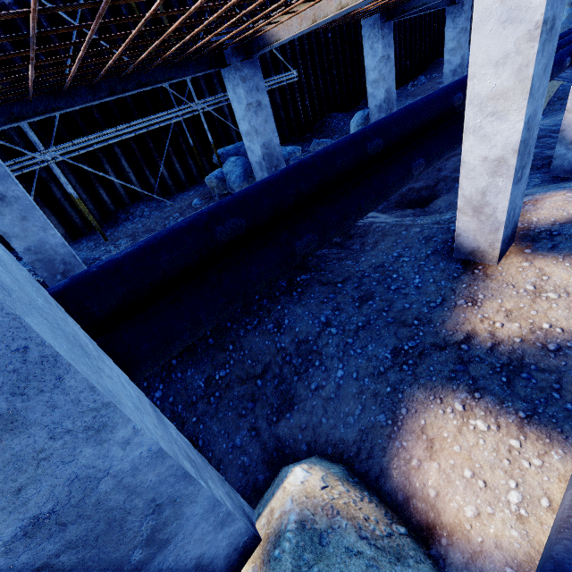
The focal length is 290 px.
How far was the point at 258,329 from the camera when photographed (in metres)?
4.46

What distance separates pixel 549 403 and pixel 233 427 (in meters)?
3.61

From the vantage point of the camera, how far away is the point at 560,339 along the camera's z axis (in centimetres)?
316

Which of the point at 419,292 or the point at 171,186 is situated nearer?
the point at 419,292

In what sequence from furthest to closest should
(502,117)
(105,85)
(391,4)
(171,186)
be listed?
(171,186) → (391,4) → (105,85) → (502,117)

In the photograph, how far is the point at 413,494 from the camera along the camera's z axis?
2779 millimetres

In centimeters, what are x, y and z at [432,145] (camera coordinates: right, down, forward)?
(306, -294, 598)

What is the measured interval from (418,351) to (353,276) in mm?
1658

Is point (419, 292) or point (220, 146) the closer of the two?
point (419, 292)

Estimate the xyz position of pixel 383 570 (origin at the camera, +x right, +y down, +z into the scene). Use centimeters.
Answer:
(66, 191, 192)

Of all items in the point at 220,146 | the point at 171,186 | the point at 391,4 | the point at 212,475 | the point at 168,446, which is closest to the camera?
the point at 168,446

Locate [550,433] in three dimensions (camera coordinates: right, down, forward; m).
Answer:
(2.46, 1.37, 2.67)

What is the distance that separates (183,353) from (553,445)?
450cm

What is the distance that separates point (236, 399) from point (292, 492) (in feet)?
6.61

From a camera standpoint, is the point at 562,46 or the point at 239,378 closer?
the point at 239,378

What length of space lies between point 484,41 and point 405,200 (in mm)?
6345

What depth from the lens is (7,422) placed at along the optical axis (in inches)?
35.7

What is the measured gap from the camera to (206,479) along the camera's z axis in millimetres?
1771

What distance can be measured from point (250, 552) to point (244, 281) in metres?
2.69

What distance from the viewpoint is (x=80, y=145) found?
6.76 m

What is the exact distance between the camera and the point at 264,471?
3607 mm

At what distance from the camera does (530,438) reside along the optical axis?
2.69 metres

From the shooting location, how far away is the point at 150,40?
3.41m
